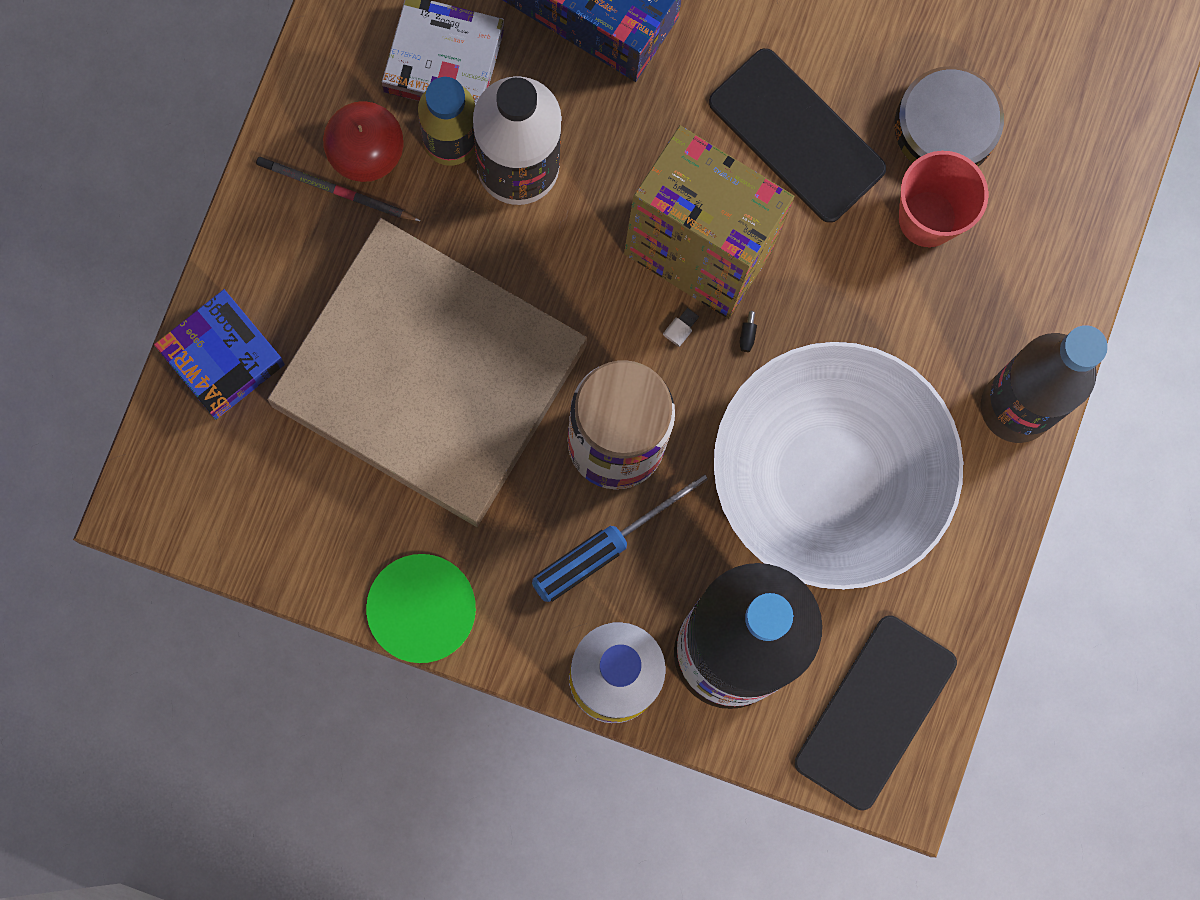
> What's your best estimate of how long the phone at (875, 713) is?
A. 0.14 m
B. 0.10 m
A
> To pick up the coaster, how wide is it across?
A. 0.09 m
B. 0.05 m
A
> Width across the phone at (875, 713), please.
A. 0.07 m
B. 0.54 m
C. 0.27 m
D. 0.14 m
A
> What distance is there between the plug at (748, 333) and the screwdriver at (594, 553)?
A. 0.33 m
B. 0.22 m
B
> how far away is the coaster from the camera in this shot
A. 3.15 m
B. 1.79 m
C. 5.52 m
B
